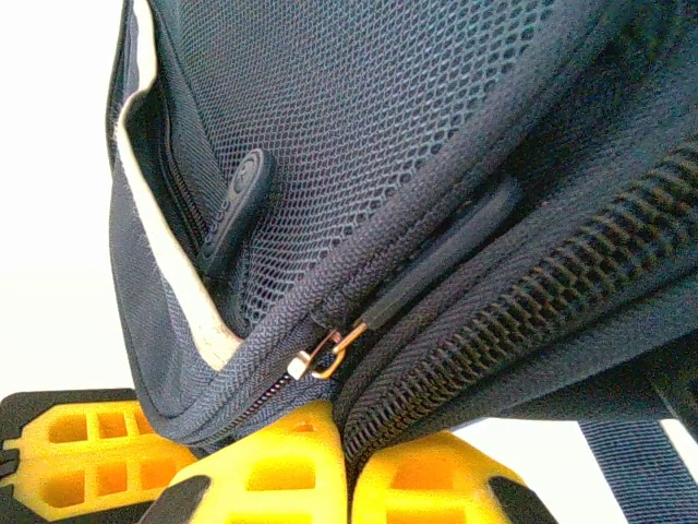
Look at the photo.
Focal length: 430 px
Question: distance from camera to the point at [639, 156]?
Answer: About 0.056 m.

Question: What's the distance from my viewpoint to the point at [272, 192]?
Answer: Maybe 0.089 m.

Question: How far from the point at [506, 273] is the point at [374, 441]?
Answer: Around 0.036 m.

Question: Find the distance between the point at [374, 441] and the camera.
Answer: It's about 0.072 m away.

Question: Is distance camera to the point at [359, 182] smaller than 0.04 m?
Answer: No

